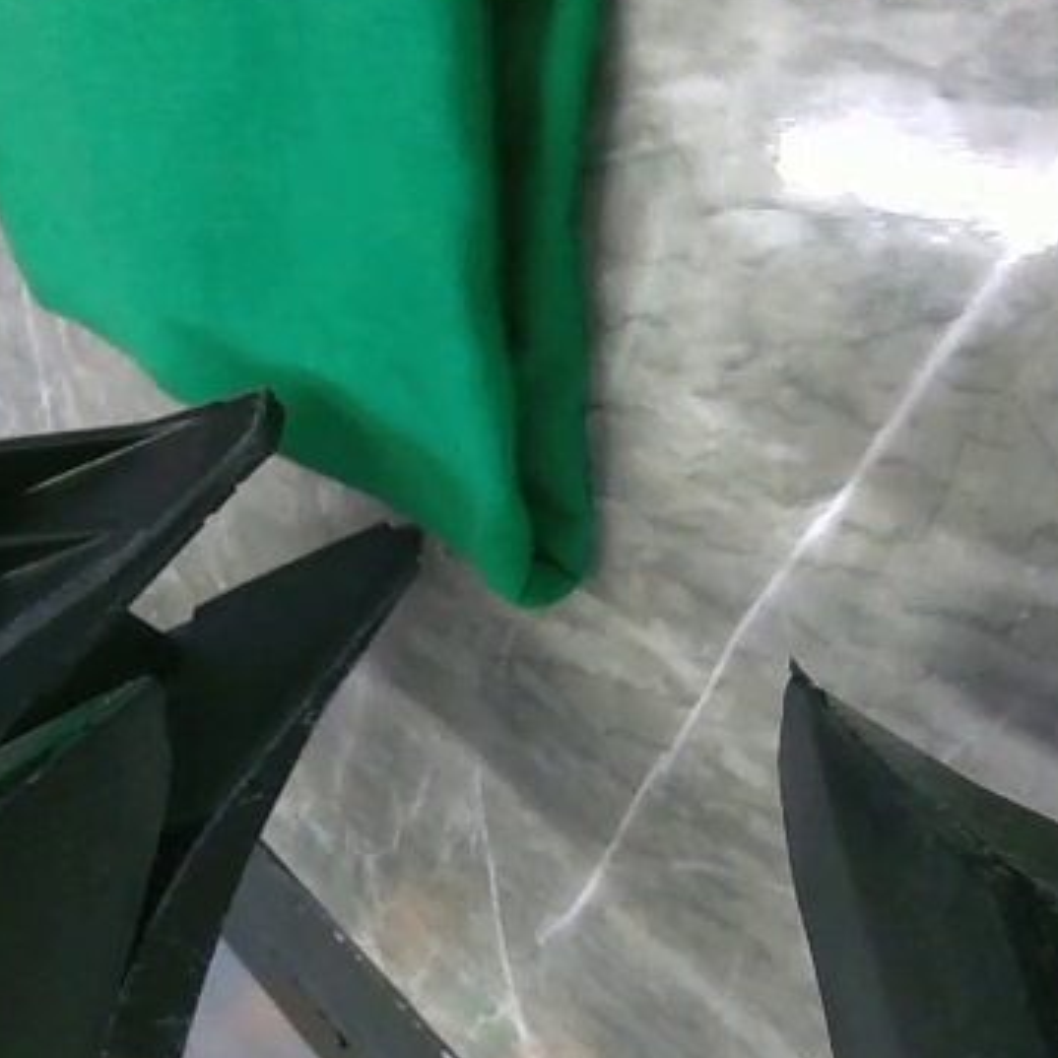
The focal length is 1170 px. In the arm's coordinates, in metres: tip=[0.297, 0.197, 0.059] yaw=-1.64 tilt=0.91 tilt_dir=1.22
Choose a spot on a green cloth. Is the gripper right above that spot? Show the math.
Green cloth: pixel (282, 90)
Going straight down, the gripper lands at: (740, 557)
Offset right in the picture ≈ -0.079 m
Offset up in the picture ≈ 0.056 m
Picture right, in the arm's axes = (cos(yaw), sin(yaw)) = (cos(-1.64), sin(-1.64)) = (-0.069, -0.998)
Picture up, in the arm's axes = (-sin(yaw), cos(yaw)) = (0.998, -0.069)
Move = offset right × picture right + offset up × picture up = -0.079 × (-0.069, -0.998) + 0.056 × (0.998, -0.069) = (0.061, 0.075) m
Goal = tip + move = (0.297, 0.197) + (0.061, 0.075) = (0.358, 0.272) m
Length of the move = √(0.061² + 0.075²) = 0.097 m
Lined up (within 0.02 m)? 0.097 ≥ 0.02, so no
